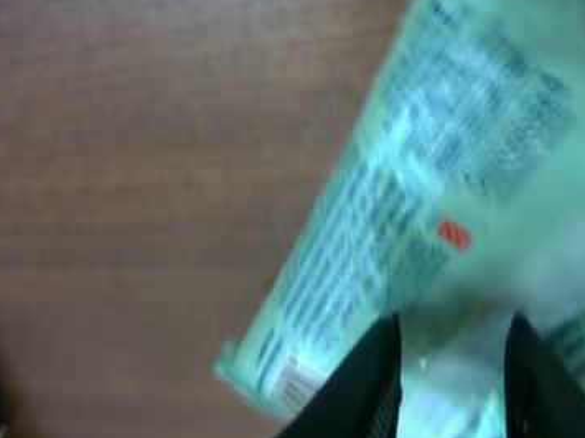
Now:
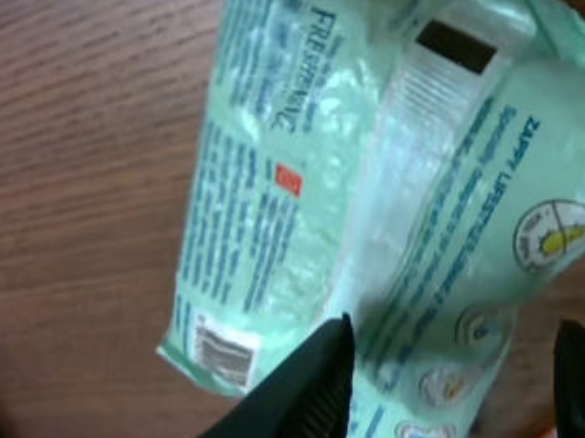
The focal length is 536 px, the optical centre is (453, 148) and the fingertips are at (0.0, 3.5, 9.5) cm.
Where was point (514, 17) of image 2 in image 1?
out of view
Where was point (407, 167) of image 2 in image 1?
out of view
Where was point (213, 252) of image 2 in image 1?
[328, 298]
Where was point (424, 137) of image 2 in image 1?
out of view
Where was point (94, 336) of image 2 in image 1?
[135, 327]
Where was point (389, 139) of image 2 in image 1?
out of view
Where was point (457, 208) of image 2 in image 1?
out of view
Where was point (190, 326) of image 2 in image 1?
[274, 364]
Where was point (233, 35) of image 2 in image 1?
[423, 80]
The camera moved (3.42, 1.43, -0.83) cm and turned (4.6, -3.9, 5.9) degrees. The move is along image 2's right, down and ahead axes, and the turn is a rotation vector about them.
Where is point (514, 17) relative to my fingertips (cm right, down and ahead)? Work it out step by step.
Match in image 1: out of view, so can't triangulate
Depth by eye ≈ 7.7 cm
Right of the camera = (x − centre x) × depth / focal length = (514 − 453) × 7.7 / 536 = 0.9 cm
Down from the camera = (y − centre y) × depth / focal length = (17 − 148) × 7.7 / 536 = -1.9 cm
From the fingertips = (right, down, depth) − fingertips = (0.9, -1.9, 7.7) − (0.0, 3.5, 9.5) = (0.9, -5.4, -1.8) cm
Between the fingers? no
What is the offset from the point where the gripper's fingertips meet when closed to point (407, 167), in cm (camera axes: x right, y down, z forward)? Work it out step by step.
Match in image 1: out of view, so can't triangulate
Depth by eye ≈ 7.7 cm
Right of the camera = (x − centre x) × depth / focal length = (407 − 453) × 7.7 / 536 = -0.7 cm
Down from the camera = (y − centre y) × depth / focal length = (167 − 148) × 7.7 / 536 = 0.3 cm
From the fingertips = (right, down, depth) − fingertips = (-0.7, 0.3, 7.7) − (0.0, 3.5, 9.5) = (-0.7, -3.2, -1.8) cm
Between the fingers? no
